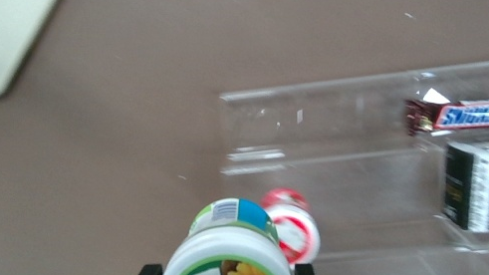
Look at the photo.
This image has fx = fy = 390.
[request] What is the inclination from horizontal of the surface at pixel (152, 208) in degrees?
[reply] 0 degrees.
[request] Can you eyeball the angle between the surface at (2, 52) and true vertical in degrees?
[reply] 89 degrees.
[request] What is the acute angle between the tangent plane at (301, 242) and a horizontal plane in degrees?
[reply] 2 degrees.
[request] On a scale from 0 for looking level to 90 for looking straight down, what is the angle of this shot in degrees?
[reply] 82 degrees.
